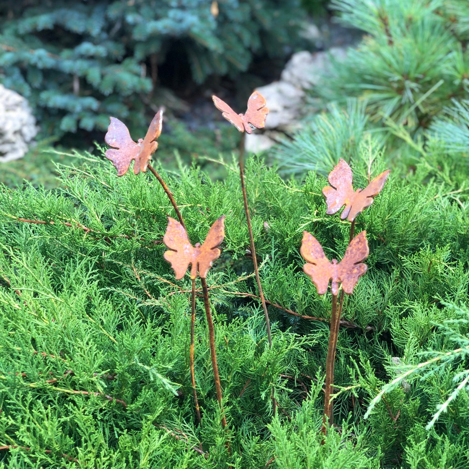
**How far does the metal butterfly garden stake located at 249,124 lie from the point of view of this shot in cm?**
about 78.9 centimeters

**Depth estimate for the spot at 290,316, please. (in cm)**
about 95.1 centimeters

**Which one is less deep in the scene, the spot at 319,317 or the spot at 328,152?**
the spot at 319,317

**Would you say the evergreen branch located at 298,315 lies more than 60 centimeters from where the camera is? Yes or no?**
yes

